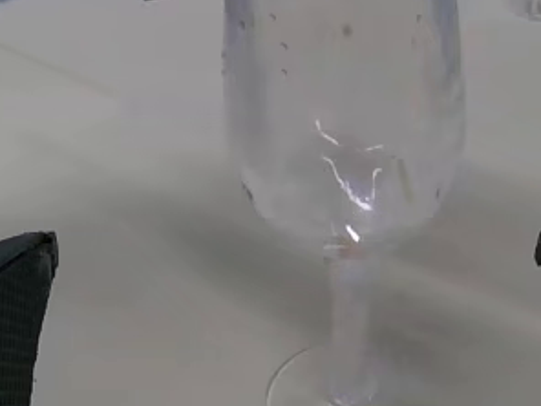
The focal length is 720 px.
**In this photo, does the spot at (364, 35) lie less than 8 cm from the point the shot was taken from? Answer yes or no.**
no

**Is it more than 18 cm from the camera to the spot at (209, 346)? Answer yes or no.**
yes

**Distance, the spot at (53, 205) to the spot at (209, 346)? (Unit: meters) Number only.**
0.153

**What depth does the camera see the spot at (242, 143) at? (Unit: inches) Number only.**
8.1

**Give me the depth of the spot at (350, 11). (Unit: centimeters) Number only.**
17.5

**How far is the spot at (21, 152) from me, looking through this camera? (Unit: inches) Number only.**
18.5

